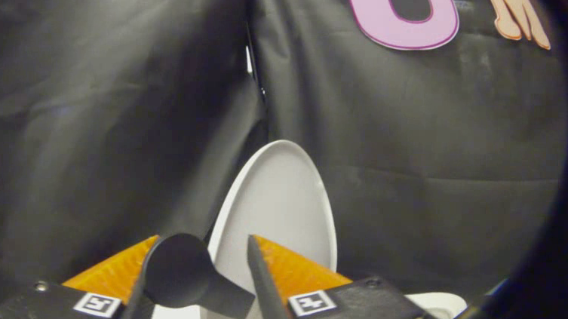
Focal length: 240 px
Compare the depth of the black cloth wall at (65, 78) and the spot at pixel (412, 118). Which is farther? It's the spot at pixel (412, 118).
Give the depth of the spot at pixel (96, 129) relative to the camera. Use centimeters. About 23.4 centimeters from the camera.
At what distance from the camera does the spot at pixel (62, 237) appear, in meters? Roughly 0.193 meters from the viewpoint.
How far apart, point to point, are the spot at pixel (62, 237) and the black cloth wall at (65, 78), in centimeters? The distance is about 24.5 centimeters.
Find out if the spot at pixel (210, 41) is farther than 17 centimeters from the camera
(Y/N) Y
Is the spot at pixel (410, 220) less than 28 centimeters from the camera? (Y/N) N
